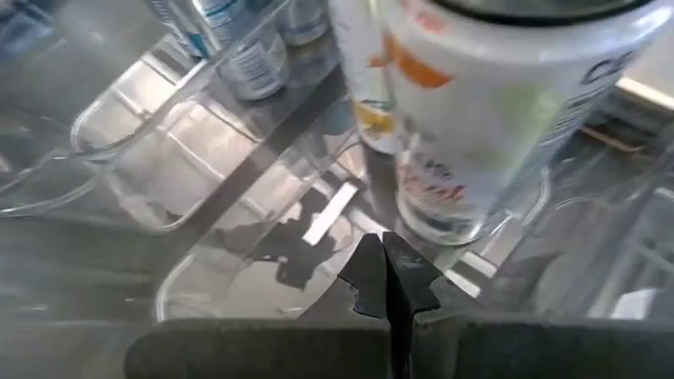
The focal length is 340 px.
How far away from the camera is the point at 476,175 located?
0.105 meters

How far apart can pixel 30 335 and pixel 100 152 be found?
0.133m

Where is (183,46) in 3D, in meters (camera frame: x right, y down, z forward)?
(-0.132, -0.121, 0.284)

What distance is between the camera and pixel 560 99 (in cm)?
7.0

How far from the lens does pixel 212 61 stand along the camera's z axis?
218 millimetres

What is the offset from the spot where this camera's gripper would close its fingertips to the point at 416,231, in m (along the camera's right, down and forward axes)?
(0.031, 0.003, 0.083)

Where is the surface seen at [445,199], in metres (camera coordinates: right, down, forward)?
(0.039, 0.003, 0.129)

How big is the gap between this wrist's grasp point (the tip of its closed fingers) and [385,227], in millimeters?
96

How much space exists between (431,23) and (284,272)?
0.555 ft

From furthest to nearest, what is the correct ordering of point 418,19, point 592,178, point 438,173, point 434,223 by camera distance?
point 592,178, point 434,223, point 438,173, point 418,19

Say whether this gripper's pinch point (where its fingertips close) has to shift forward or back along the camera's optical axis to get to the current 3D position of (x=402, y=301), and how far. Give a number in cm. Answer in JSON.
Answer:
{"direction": "back", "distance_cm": 3.8}

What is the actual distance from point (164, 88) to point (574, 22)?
0.292 m

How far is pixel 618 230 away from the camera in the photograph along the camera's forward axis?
0.182 m

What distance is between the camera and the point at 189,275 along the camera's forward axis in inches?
8.46

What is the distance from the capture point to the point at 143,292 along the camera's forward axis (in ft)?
0.710

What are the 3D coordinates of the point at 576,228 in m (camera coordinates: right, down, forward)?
(0.129, 0.020, 0.186)

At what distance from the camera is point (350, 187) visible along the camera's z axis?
0.217 m

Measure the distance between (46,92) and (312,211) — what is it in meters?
0.279

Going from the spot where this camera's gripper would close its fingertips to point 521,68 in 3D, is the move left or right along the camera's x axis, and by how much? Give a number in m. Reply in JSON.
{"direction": "right", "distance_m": 0.023}

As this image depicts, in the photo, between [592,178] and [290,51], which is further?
[290,51]

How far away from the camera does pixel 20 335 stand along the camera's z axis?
8.69 inches

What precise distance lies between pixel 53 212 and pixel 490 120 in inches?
12.07

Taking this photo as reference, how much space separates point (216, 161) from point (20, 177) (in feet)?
0.564

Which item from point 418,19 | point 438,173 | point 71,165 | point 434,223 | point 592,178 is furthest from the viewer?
point 71,165

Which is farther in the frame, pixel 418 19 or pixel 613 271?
pixel 613 271

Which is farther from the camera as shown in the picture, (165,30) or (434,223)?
(165,30)

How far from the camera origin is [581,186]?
0.633 ft
